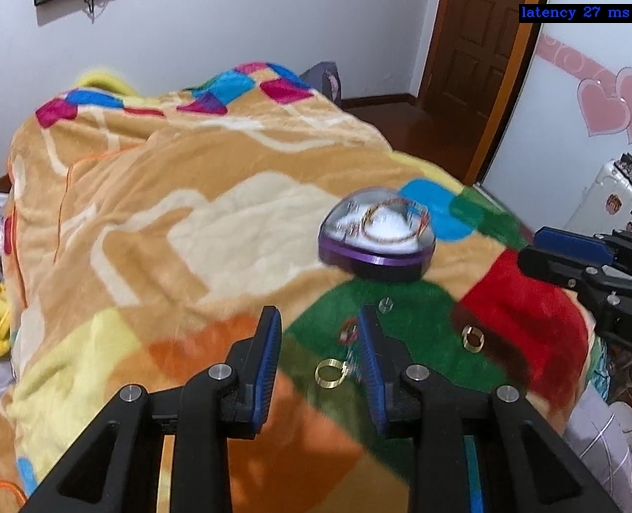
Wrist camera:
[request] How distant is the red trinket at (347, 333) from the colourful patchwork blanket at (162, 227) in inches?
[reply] Roughly 8.1 inches.
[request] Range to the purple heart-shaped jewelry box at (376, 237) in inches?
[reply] Approximately 10.5 inches.
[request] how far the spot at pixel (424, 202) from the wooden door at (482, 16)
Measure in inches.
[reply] Around 72.1 inches.
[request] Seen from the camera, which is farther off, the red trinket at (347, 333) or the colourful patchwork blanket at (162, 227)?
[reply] The colourful patchwork blanket is further away.
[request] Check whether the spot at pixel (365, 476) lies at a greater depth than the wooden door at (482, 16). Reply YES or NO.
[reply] NO
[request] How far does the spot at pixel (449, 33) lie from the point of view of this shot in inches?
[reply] Roughly 57.0 inches.
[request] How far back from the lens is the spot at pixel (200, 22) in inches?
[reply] That's 38.9 inches.
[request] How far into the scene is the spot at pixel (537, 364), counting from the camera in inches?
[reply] 7.7 inches from the camera.
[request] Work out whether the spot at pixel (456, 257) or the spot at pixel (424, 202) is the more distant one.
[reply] I think the spot at pixel (424, 202).
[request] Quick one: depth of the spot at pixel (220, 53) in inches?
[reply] I'd say 45.8 inches.
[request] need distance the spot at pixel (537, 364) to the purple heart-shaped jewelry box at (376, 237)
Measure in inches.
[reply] 7.4 inches
